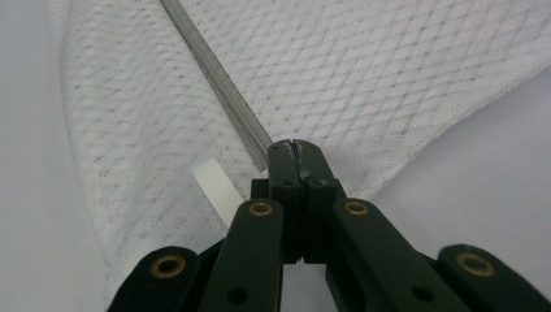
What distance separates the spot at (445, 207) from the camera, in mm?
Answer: Looks like 101 millimetres.
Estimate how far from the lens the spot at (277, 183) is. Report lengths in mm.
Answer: Looks like 75 millimetres.
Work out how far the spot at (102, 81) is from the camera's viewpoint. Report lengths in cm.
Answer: Around 13.3 centimetres.
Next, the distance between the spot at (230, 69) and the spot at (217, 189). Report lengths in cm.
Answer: Somewhere around 6.9 centimetres.
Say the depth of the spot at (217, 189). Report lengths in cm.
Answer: Somewhere near 8.5 centimetres.
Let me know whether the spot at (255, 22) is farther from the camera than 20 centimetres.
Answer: No
